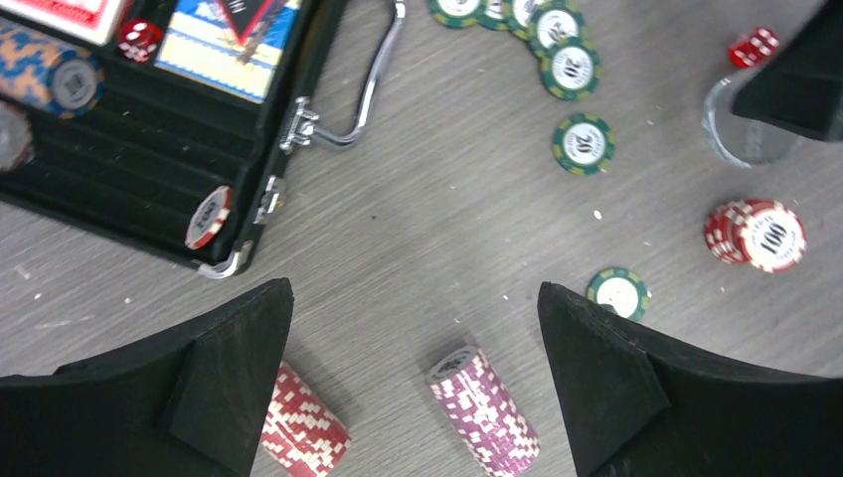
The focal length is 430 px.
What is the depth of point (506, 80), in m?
0.278
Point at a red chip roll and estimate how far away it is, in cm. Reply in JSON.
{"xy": [304, 433], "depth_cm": 23.6}
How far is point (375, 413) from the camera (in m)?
0.275
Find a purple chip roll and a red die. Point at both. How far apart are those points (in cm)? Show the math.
Purple chip roll: at (485, 409), depth ≈ 23.7 cm
Red die: at (139, 37), depth ≈ 24.4 cm
Offset in the image plane ≈ 28.9 cm
Depth offset = 24.4 - 23.7 = 0.7 cm
Total distance = sqrt(offset in the image plane^2 + depth offset^2) = sqrt(28.9^2 + 0.7^2) = 28.9 cm
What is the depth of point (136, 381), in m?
0.069
